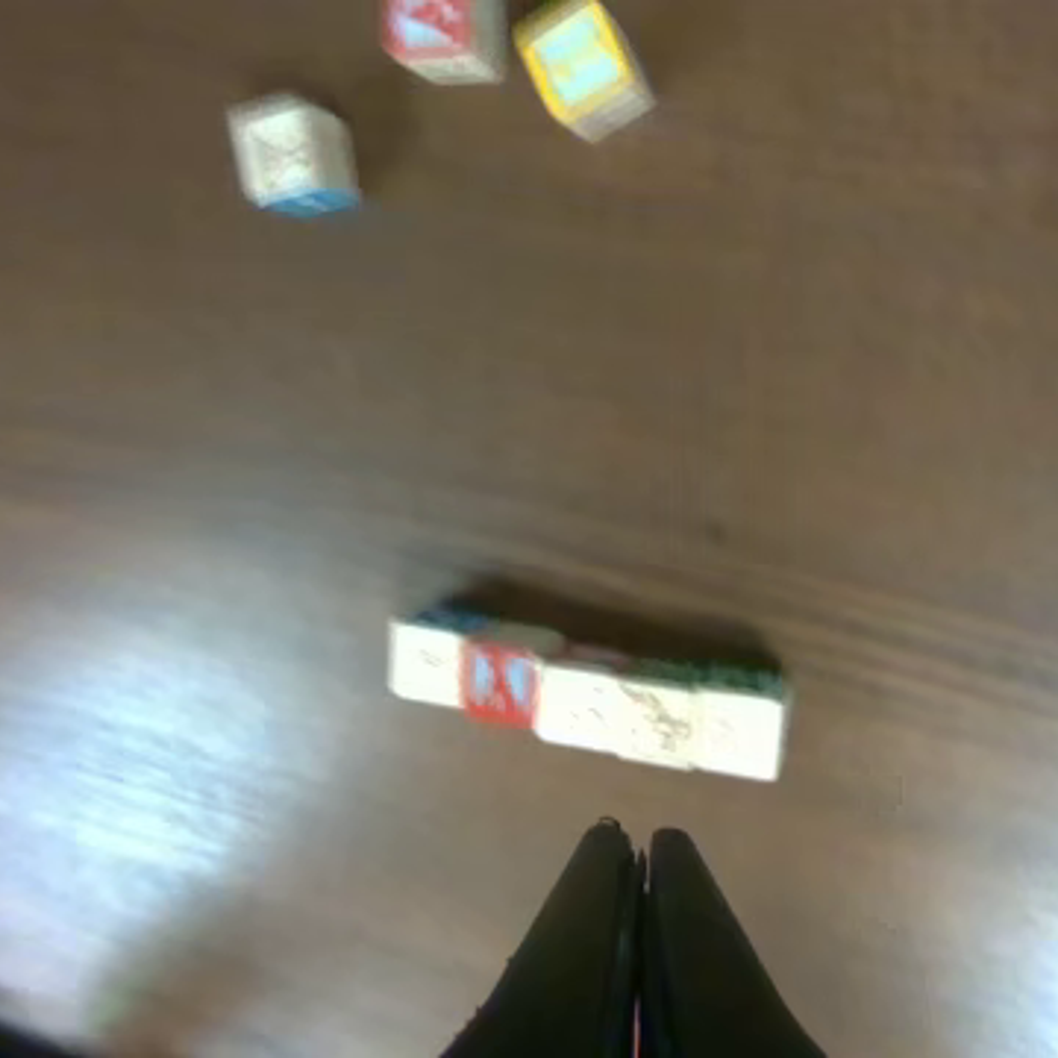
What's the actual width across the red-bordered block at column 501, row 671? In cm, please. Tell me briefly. My estimate is 3.1 centimeters.
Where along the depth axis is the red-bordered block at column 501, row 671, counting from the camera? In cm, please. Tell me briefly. 36.2 centimeters or so.
